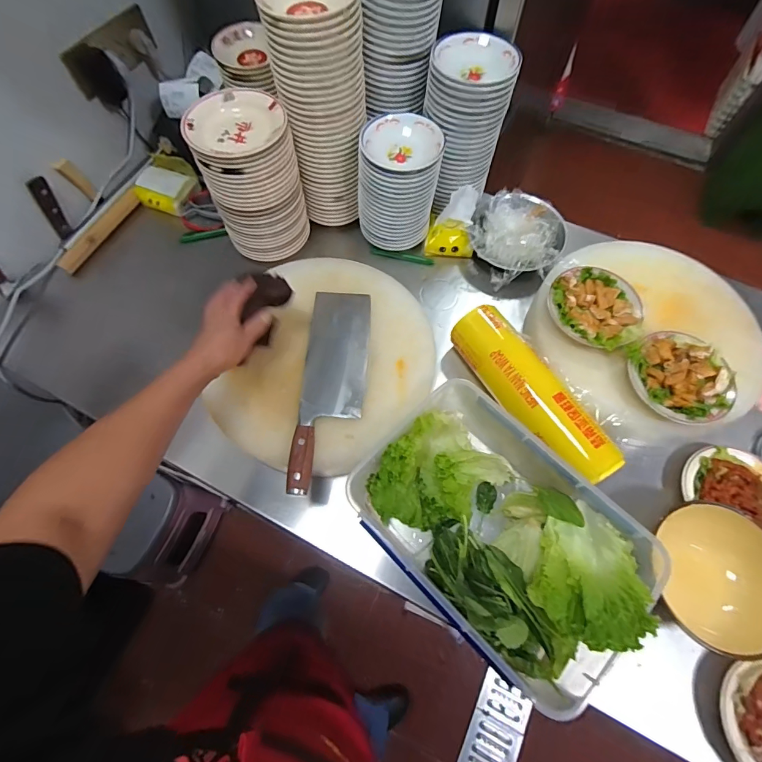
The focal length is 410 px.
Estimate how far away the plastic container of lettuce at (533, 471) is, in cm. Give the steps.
Edges: (381, 441), (617, 659)
Actual size ≈ 44.3 cm
Size in pixels = sqrt((617 - 381)^2 + (659 - 441)^2) = 321 px
Depth = focal length * actual size / size in pixels = 410 * 44.3 / 321 = 56.6 cm
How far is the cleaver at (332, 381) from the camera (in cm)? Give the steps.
Edges: (339, 293), (306, 495)
Actual size ≈ 31.4 cm
Size in pixels = sqrt((339 - 306)^2 + (495 - 293)^2) = 205 px
Depth = focal length * actual size / size in pixels = 410 * 31.4 / 205 = 62.8 cm
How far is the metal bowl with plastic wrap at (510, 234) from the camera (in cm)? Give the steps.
Edges: (498, 191), (498, 290)
Actual size ≈ 19.3 cm
Size in pixels = 290 - 191 = 99 px
Depth = focal length * actual size / size in pixels = 410 * 19.3 / 99 = 79.9 cm
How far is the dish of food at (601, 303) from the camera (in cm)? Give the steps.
Edges: (548, 308), (642, 308)
Actual size ≈ 15.1 cm
Size in pixels = 642 - 548 = 94 px
Depth = focal length * actual size / size in pixels = 410 * 15.1 / 94 = 65.9 cm
